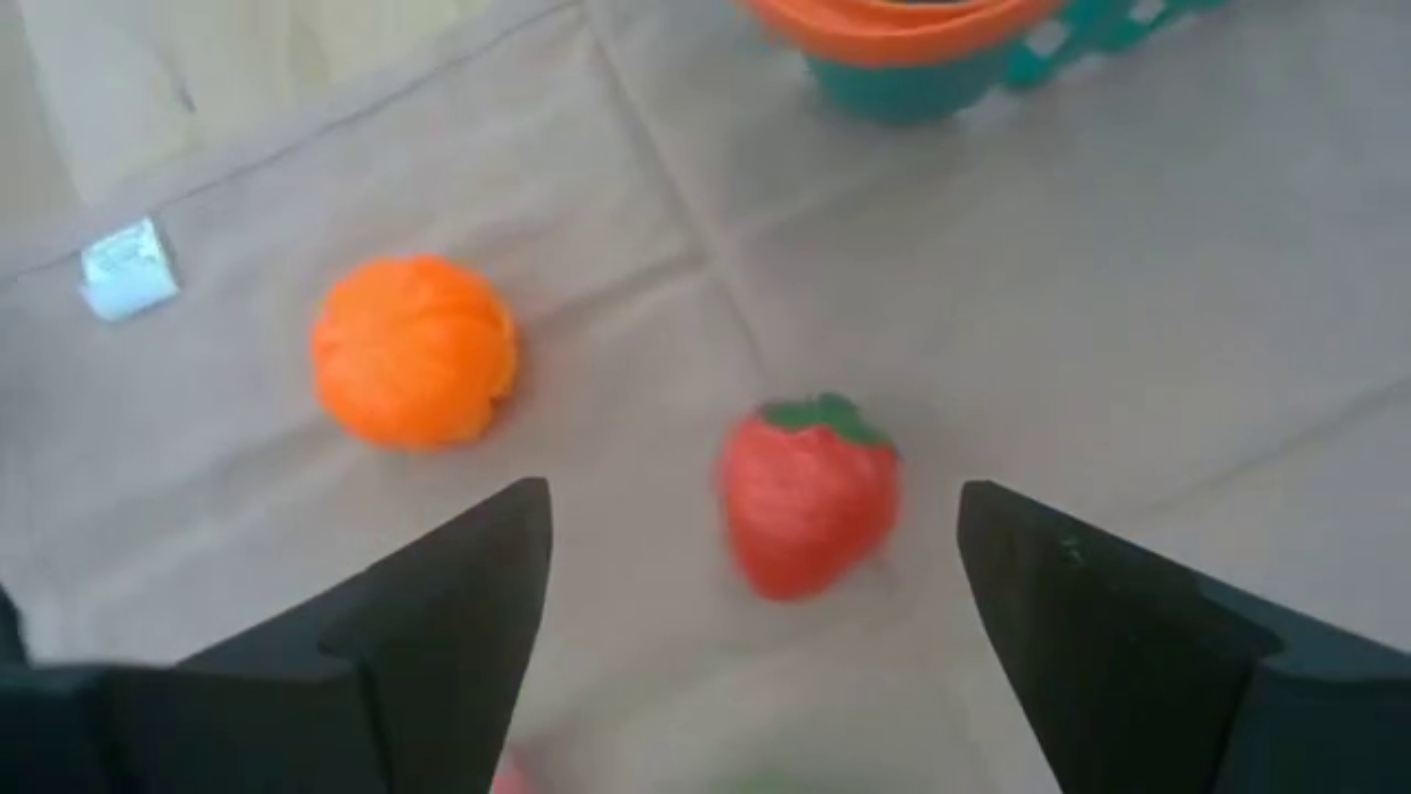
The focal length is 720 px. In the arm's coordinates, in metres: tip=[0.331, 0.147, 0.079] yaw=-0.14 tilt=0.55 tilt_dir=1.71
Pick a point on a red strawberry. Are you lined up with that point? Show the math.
Red strawberry: pixel (810, 495)
Spot straight below the gripper: (789, 519)
Error right in the picture ≈ 0.004 m
Error up in the picture ≈ 0.006 m
Picture right, in the arm's axes = (cos(yaw), sin(yaw)) = (cos(-0.14), sin(-0.14)) = (0.990, -0.140)
Picture up, in the arm's axes = (-sin(yaw), cos(yaw)) = (0.140, 0.990)
Move = error right * picture right + error up * picture up = 0.004 * (0.990, -0.140) + 0.006 * (0.140, 0.990) = (0.005, 0.005) m
Target = tip + move = (0.331, 0.147) + (0.005, 0.005) = (0.336, 0.152) m
Distance to move = sqrt(0.005^2 + 0.005^2) = 0.007 m
Lined up (within 0.02 m)? 0.007 < 0.02, so yes
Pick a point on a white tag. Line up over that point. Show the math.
White tag: pixel (126, 267)
Spot straight below the gripper: (789, 519)
Error right in the picture ≈ -0.212 m
Error up in the picture ≈ 0.078 m
Picture right, in the arm's axes = (cos(yaw), sin(yaw)) = (cos(-0.14), sin(-0.14)) = (0.990, -0.140)
Picture up, in the arm's axes = (-sin(yaw), cos(yaw)) = (0.140, 0.990)
Move = error right * picture right + error up * picture up = -0.212 * (0.990, -0.140) + 0.078 * (0.140, 0.990) = (-0.199, 0.107) m
Target = tip + move = (0.331, 0.147) + (-0.199, 0.107) = (0.132, 0.254) m
Distance to move = sqrt((-0.199)^2 + 0.107^2) = 0.226 m
Lined up to begin with (within 0.02 m)? 0.226 >= 0.02, so no
